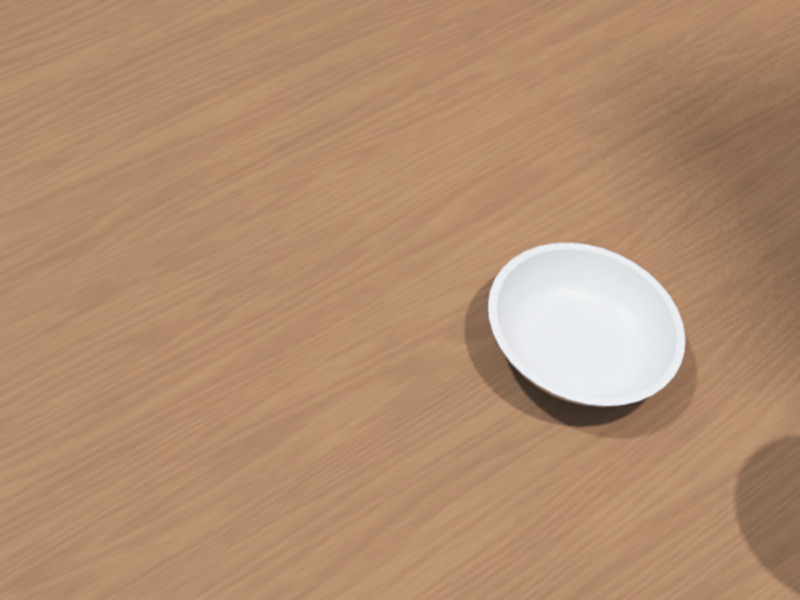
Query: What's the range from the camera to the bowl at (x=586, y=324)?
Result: 64.2 cm
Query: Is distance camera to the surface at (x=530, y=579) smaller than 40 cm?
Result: no
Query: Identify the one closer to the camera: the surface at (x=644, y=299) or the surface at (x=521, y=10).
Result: the surface at (x=644, y=299)
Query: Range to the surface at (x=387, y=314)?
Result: 63.1 cm
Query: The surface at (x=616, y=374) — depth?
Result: 62.9 cm
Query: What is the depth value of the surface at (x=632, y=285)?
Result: 64.6 cm
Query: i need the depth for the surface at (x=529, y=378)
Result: 60.2 cm
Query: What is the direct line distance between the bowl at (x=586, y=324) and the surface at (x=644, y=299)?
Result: 2.5 cm
